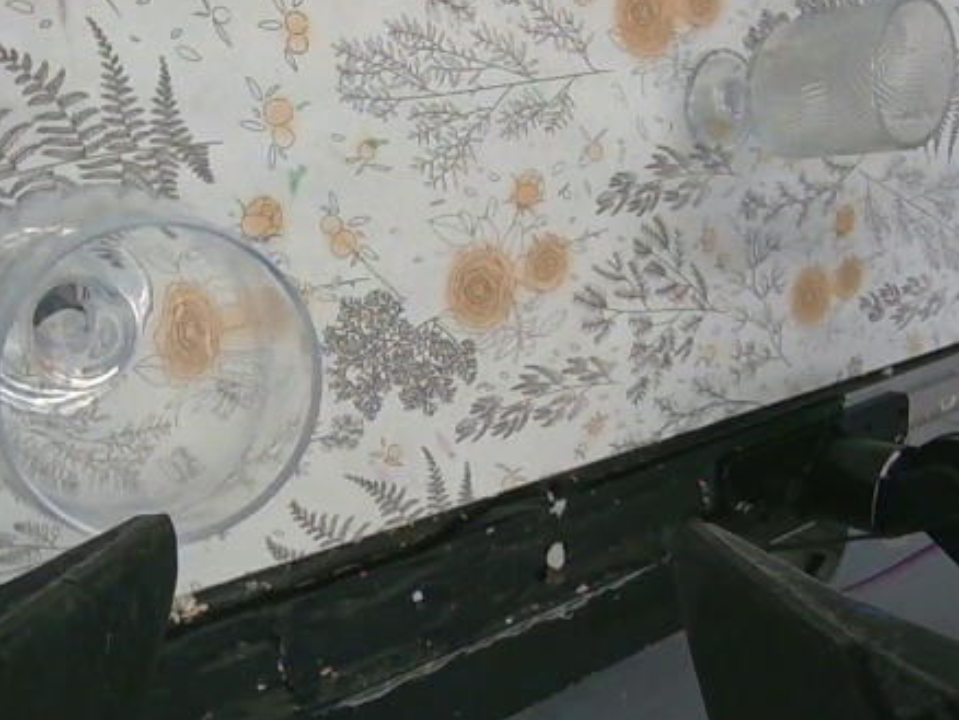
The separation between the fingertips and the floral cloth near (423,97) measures 29.3 cm.
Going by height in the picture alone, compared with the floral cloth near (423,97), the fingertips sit lower.
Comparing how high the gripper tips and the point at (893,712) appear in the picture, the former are higher.
